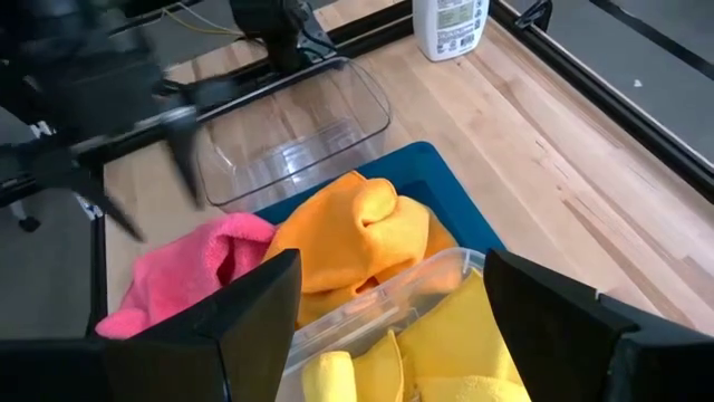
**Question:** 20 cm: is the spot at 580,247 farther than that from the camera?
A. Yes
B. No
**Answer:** A. Yes

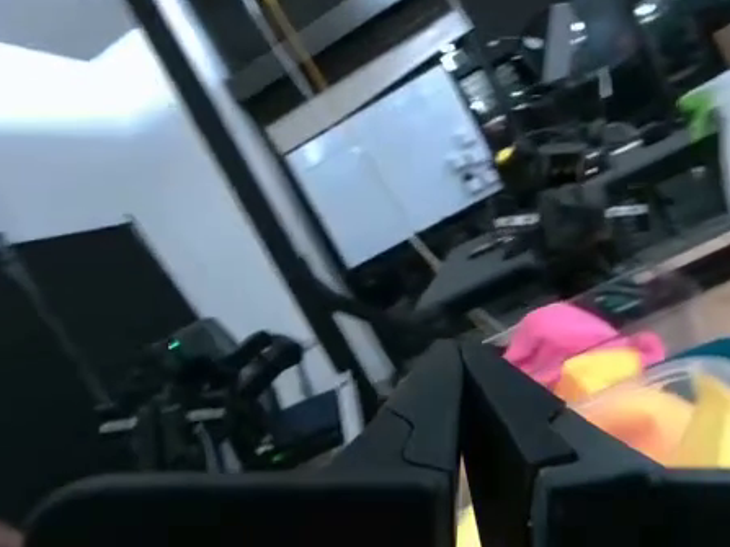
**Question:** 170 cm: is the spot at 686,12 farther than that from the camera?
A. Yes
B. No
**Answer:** A. Yes

